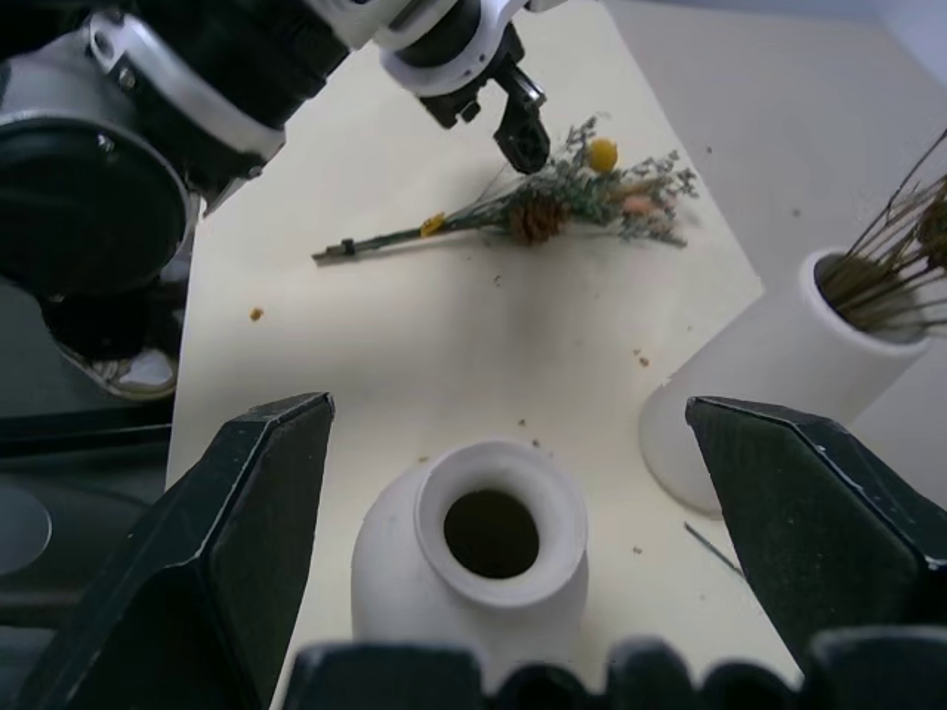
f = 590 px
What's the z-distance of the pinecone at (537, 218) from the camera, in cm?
Roughly 38.5 cm
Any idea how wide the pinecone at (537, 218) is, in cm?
Roughly 3.7 cm
